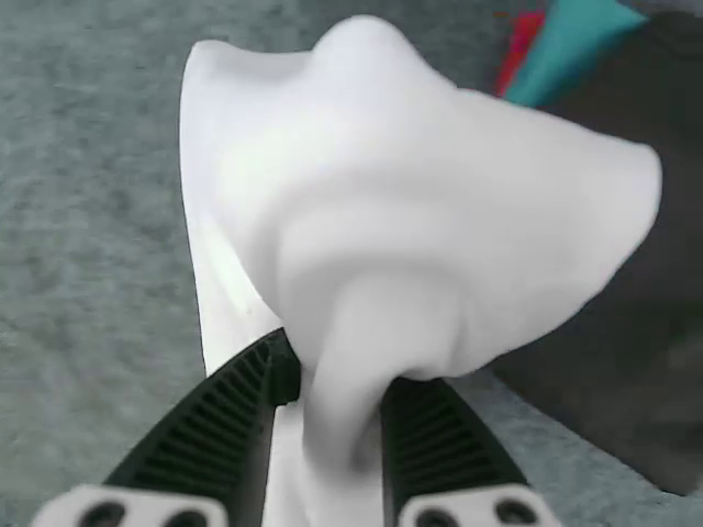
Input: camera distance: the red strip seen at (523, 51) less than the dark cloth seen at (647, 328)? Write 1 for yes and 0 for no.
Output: 0
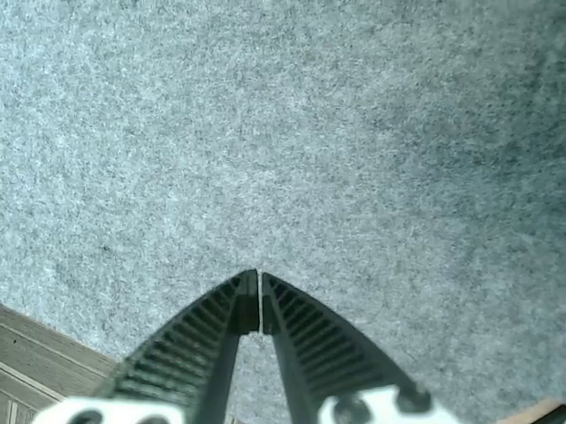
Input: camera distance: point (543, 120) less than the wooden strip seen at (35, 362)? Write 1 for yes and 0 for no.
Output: 1
